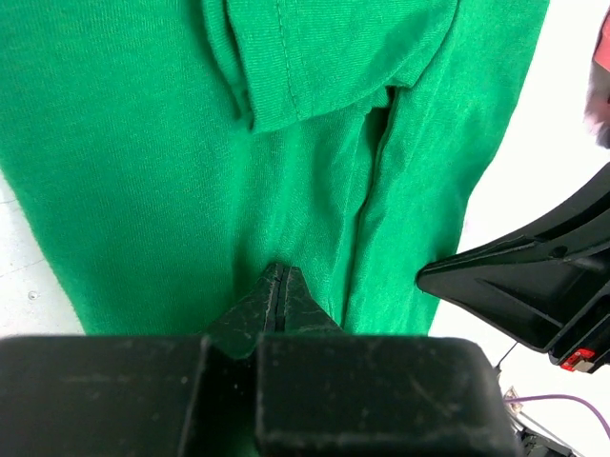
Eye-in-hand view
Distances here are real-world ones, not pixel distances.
Please determine how far apart the spot at (279,173) and the spot at (408,289) are. Roughly is fine.
Answer:
6 in
the depth at the spot at (279,173)? Roughly is fine.
Answer:
5 in
Of the spot at (408,289) and the spot at (572,242), which lies nearer to the camera?
Answer:
the spot at (572,242)
Does the gap between the lens and the spot at (603,265) exceed 10 in? Answer yes or no.
Answer:
no
what depth is the spot at (459,334) at
Roughly is fine.
Answer:
15 in
Tell me: the spot at (308,16) or the spot at (285,405), which is nearer the camera?
Answer:
the spot at (285,405)
What's the 3D distance the spot at (572,242) to the spot at (285,405)? Roughly is fine.
Answer:
8 in
